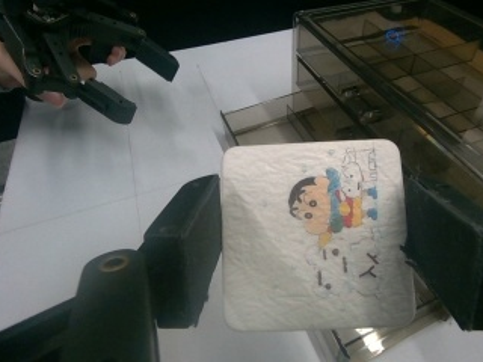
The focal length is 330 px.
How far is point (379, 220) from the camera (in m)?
0.097
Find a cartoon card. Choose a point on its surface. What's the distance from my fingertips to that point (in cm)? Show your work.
Where the fingertips would meet: at (310, 199), depth ≈ 11.2 cm
Cartoon card: at (317, 273), depth ≈ 9.5 cm
Forward = object depth - fingertip depth = 9.5 - 11.2 = -1.7 cm
Right of the fingertips ≈ 0.1 cm
Down from the fingertips ≈ 2.0 cm
Total distance = sqrt(forward^2 + right^2 + down^2) = sqrt((-1.7)^2 + 0.1^2 + 2.0^2) = 2.6 cm
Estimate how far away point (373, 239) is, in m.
0.096
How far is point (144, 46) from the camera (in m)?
0.303
